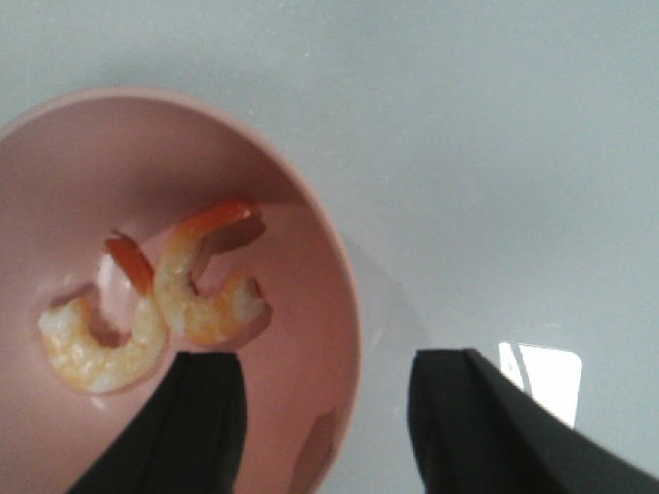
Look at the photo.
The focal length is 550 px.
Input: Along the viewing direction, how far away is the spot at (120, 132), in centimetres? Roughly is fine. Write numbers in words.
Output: Seventeen centimetres.
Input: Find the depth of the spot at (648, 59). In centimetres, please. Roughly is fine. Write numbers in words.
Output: Eighteen centimetres.
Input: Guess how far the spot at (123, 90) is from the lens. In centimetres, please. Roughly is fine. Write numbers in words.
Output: Fifteen centimetres.
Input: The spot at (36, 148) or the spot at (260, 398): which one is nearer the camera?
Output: The spot at (36, 148).
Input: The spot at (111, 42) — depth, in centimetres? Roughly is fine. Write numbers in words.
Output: Twenty-one centimetres.
